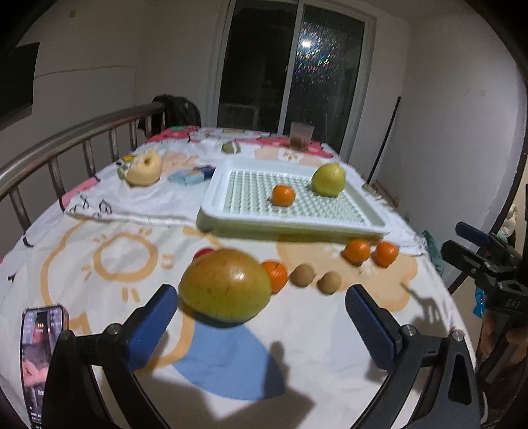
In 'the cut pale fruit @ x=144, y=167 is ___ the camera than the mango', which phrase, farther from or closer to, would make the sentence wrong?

Closer to.

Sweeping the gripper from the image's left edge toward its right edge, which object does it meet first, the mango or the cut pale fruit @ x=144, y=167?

The cut pale fruit.

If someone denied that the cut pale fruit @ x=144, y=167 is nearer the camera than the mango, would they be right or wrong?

Right.

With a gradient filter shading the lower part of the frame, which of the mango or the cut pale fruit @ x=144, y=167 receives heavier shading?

The mango.

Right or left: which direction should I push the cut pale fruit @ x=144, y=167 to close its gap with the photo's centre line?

Right.

